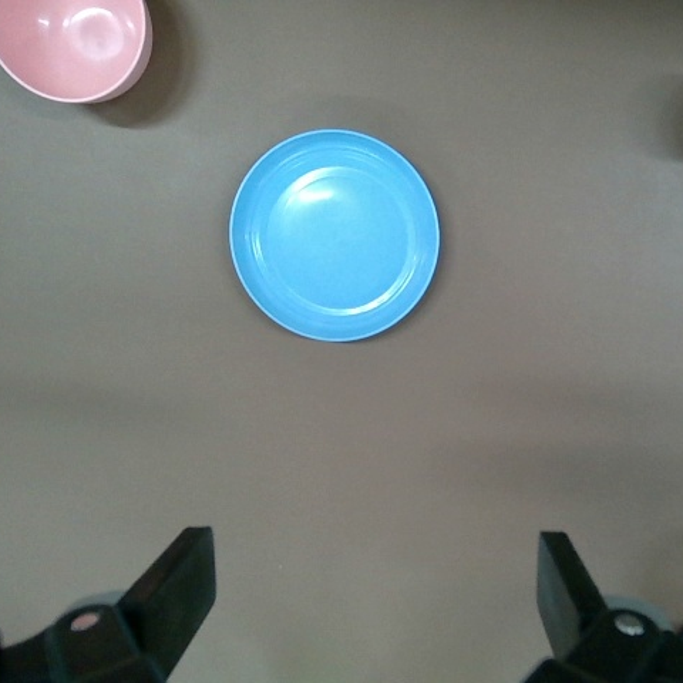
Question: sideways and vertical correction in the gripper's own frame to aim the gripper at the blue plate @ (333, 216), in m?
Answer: Left 0.067 m and up 0.139 m.

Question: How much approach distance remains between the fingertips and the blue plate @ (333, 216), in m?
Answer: Roughly 0.392 m.

